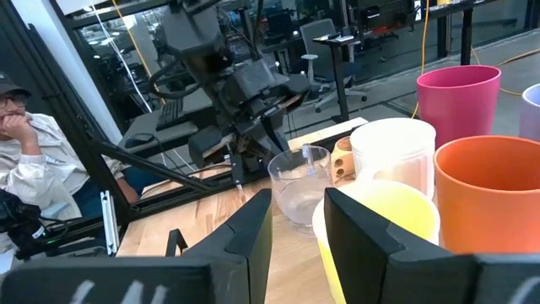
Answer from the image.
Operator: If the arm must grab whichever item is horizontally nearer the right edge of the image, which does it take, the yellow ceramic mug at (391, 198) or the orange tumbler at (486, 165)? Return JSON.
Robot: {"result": "the orange tumbler"}
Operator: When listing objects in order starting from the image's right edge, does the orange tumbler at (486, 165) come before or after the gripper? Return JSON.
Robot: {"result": "before"}
